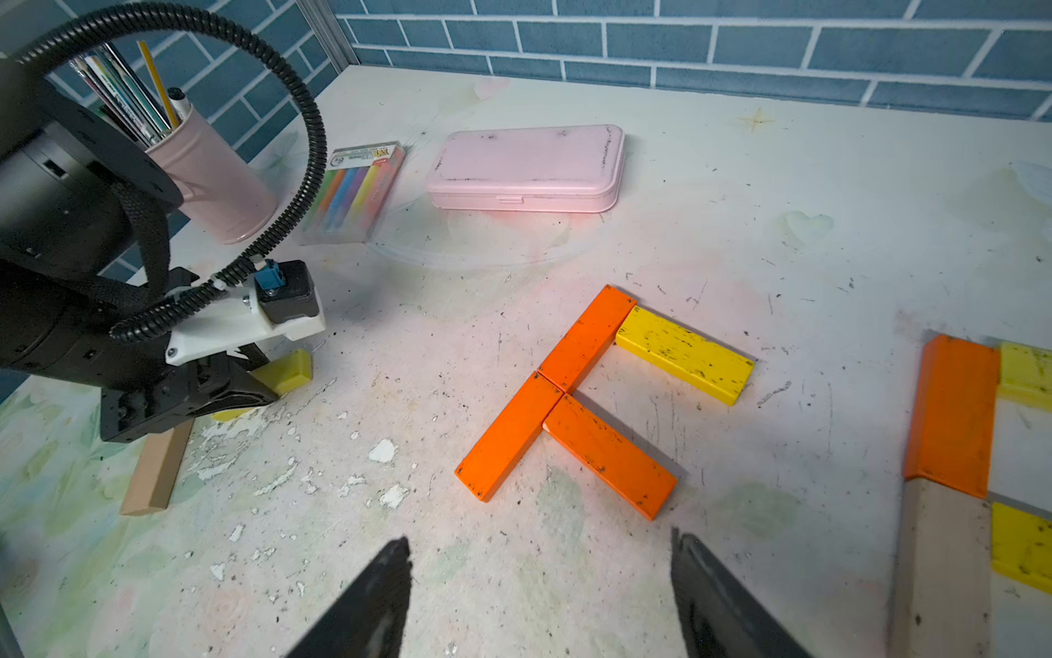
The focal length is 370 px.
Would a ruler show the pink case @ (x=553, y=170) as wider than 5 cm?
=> yes
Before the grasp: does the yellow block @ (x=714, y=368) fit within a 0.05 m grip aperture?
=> yes
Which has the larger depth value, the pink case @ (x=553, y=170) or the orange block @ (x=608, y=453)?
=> That's the pink case.
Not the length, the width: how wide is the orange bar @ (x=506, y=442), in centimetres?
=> 3.0 cm
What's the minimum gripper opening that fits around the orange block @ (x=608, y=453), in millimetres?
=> About 29 mm, judging by the image.
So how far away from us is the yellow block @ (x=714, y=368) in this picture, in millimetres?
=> Its depth is about 253 mm.
